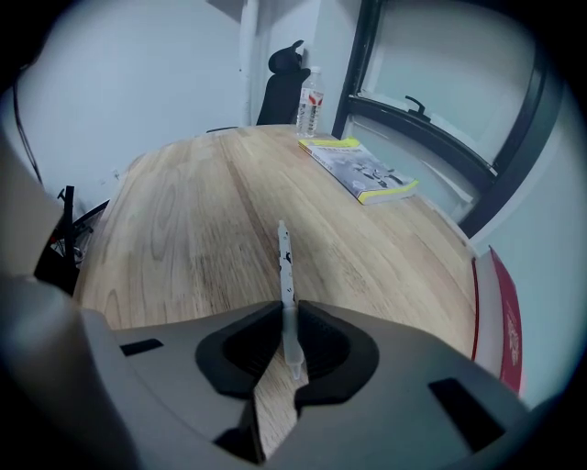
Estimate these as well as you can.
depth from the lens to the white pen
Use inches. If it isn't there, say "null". Looks like 5 inches.
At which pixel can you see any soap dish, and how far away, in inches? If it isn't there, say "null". null
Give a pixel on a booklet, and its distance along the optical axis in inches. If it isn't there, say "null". (362,170), 10 inches
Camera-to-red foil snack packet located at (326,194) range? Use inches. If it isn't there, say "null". null
